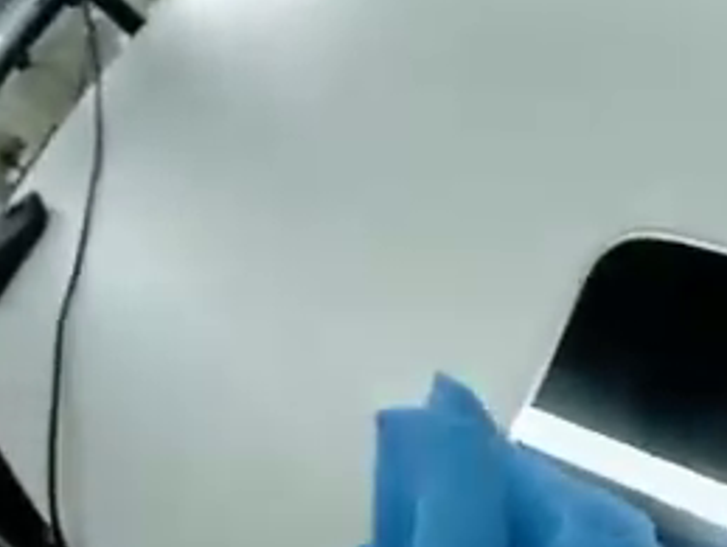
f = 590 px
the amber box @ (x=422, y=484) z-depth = not in this picture
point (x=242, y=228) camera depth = 25.3 centimetres
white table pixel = (x=355, y=102)
